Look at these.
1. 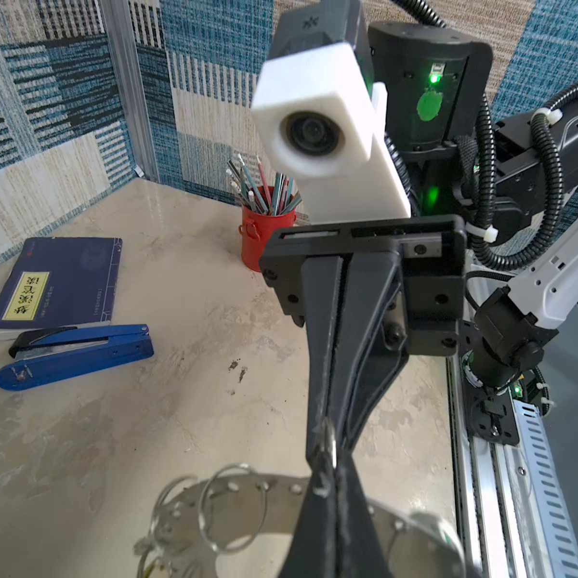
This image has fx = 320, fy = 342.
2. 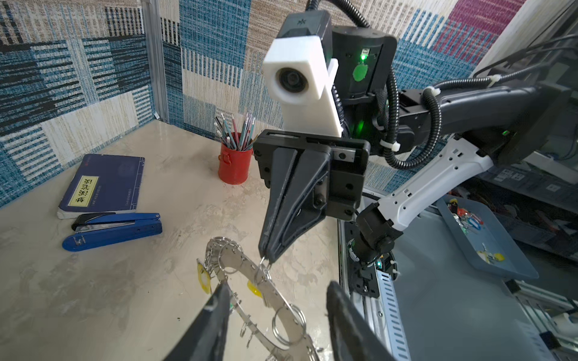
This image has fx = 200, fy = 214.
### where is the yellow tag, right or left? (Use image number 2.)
Left.

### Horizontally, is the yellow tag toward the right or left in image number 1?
Left.

